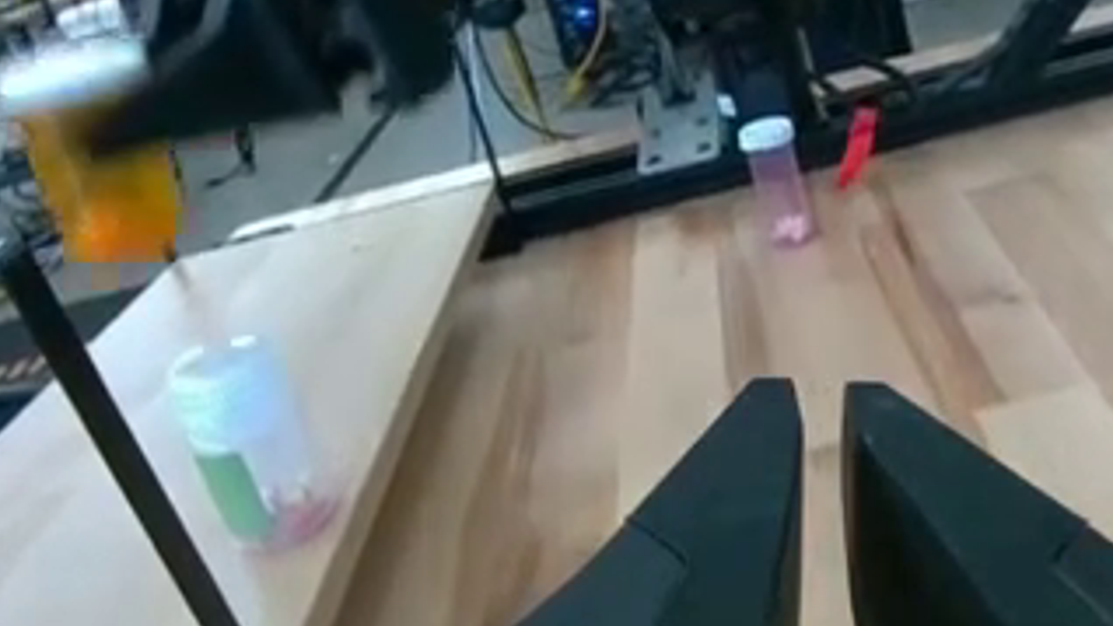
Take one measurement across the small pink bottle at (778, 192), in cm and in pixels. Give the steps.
Real size ≈ 6.5 cm
Edges: (763, 122), (791, 245)
Apparent size = sqrt((791 - 763)^2 + (245 - 122)^2) = 126 px
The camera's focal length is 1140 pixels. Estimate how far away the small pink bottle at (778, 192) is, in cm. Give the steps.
Distance = focal length * real size / apparent size = 1140 * 6.5 / 126 = 58.8 cm
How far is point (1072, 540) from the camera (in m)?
0.072
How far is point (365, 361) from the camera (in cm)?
46.5
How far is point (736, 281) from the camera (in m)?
0.556
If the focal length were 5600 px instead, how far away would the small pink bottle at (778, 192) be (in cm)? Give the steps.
Distance = focal length * real size / apparent size = 5600 * 6.5 / 126 = 288.9 cm
